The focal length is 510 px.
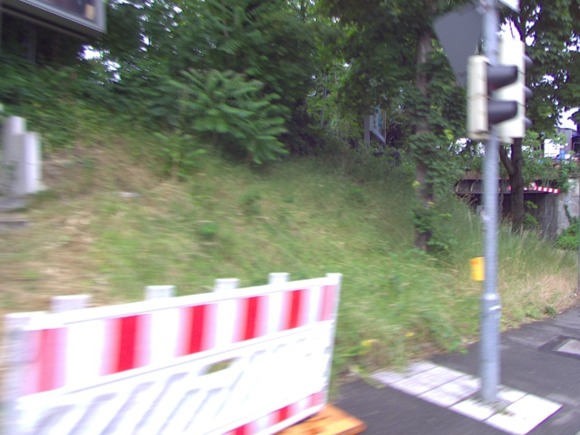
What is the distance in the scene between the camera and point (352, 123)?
16011 millimetres

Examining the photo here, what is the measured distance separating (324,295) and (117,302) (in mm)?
2231

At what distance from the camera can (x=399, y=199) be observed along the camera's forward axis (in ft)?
38.9

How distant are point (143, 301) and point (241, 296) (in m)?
1.11

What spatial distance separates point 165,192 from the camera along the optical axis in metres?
7.79

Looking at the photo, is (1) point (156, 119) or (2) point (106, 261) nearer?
(2) point (106, 261)

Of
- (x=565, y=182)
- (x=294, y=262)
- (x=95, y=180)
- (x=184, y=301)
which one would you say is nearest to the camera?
(x=184, y=301)

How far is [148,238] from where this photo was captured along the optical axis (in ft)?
19.9

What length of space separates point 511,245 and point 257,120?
552cm

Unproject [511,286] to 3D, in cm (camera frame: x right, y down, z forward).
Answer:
(391, 117, 877)

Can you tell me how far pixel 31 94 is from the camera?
783cm

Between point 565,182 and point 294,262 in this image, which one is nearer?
point 294,262

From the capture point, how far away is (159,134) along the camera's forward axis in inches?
337

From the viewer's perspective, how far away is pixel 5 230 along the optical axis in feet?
19.2

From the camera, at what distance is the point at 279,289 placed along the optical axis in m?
5.70

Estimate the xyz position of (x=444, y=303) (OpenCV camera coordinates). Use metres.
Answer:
(2.07, 1.11, 6.70)

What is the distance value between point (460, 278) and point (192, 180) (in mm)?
4671

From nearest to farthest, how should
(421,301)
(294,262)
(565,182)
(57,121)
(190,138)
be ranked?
(421,301), (294,262), (57,121), (190,138), (565,182)

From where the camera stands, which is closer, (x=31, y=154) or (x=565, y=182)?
(x=31, y=154)

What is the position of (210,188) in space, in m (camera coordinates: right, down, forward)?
(-1.21, -0.43, 7.83)

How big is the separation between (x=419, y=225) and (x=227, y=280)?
168 inches

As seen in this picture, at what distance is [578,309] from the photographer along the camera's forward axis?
359 inches

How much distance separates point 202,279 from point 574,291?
8843mm
